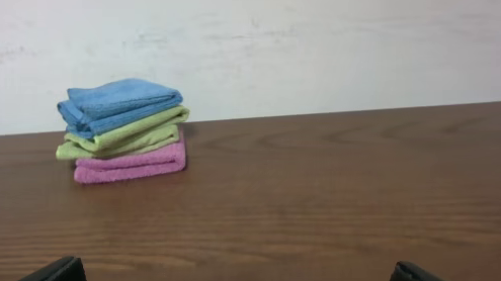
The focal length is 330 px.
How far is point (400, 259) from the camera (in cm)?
31.1
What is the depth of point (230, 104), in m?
0.655
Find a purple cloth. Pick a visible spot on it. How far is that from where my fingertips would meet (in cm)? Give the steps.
Where the fingertips would meet: pixel (231, 275), depth ≈ 9.5 cm
Purple cloth: pixel (165, 160), depth ≈ 47.2 cm
Ahead = object depth - fingertip depth = 47.2 - 9.5 = 37.7 cm
Right of the fingertips ≈ -9.8 cm
Down from the fingertips ≈ -3.2 cm
Distance = √(ahead² + right² + down²) = √(37.7² + (-9.8)² + (-3.2)²) = 39.1 cm
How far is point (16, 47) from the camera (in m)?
0.604
